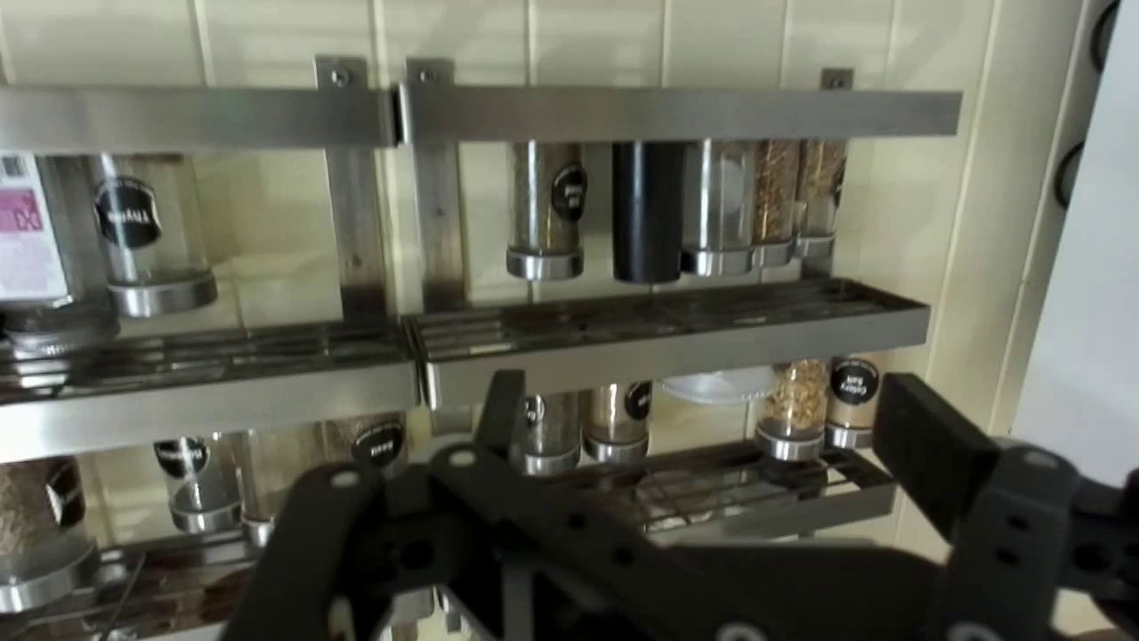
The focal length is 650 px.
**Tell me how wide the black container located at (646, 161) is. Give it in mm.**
My estimate is 36 mm.

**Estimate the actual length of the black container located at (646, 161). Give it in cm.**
Estimated 7.1 cm.

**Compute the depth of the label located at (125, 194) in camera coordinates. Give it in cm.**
The depth is 28.2 cm.

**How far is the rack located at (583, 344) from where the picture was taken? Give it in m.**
The depth is 0.338 m.

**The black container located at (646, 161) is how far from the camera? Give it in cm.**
Roughly 32.6 cm from the viewpoint.

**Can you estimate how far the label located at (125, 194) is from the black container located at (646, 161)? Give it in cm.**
Approximately 23.5 cm.

